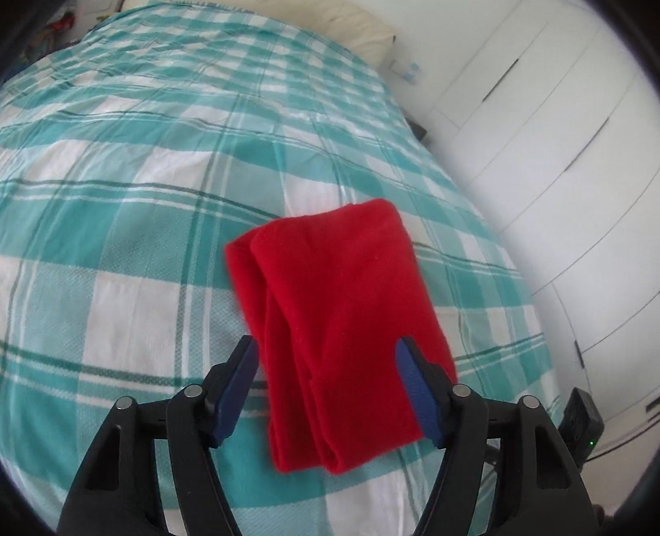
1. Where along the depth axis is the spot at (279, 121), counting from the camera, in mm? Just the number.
409
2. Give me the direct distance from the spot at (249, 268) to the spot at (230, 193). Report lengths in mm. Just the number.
101
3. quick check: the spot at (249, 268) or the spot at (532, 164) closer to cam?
spot at (249, 268)
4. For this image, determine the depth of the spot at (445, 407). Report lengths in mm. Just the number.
72
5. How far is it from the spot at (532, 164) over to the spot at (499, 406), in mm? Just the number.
1522
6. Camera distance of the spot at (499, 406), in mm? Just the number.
70
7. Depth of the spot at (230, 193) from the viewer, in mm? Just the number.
248
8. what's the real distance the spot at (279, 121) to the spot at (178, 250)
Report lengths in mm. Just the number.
346
